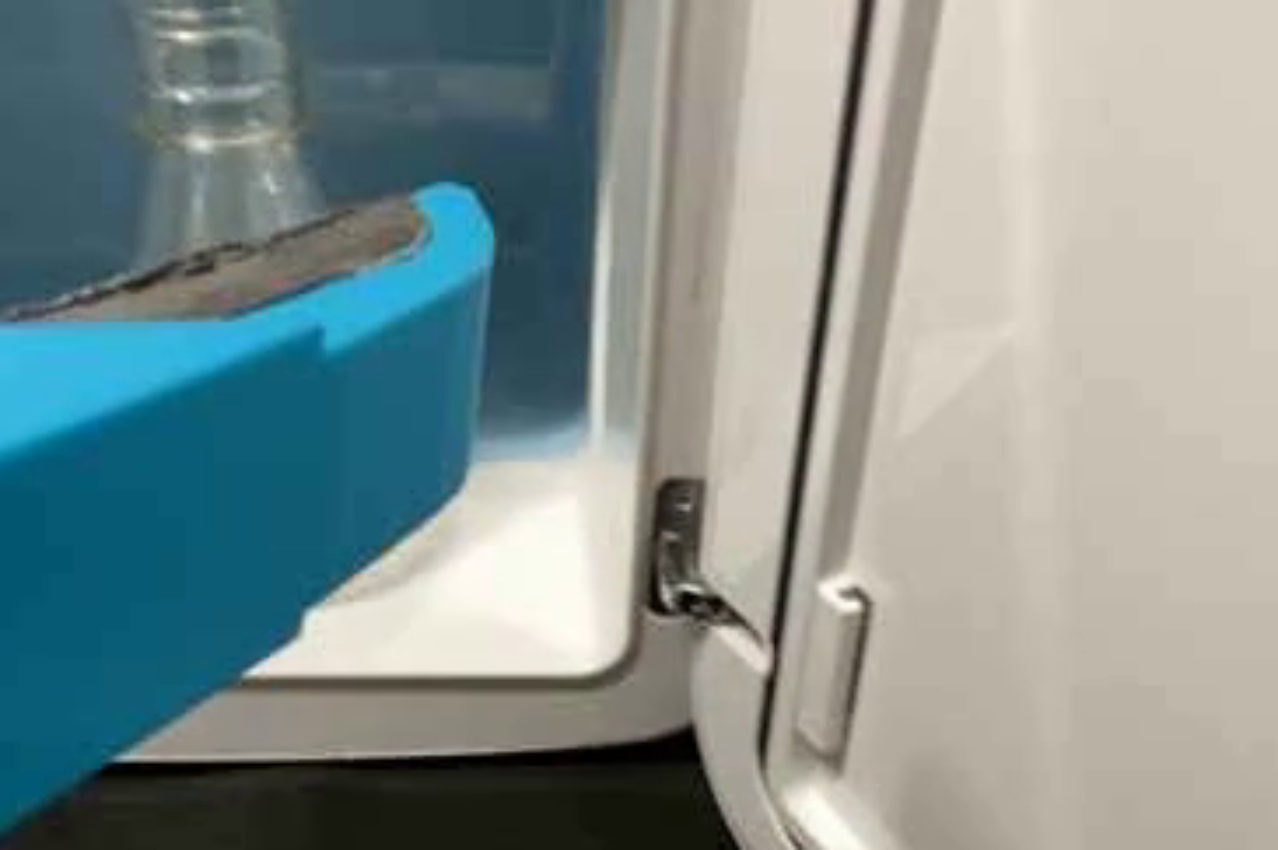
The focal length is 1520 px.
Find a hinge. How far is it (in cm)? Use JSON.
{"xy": [677, 519], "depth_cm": 30.9}
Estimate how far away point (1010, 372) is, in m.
0.22
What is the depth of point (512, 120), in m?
0.47
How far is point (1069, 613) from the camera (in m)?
0.22
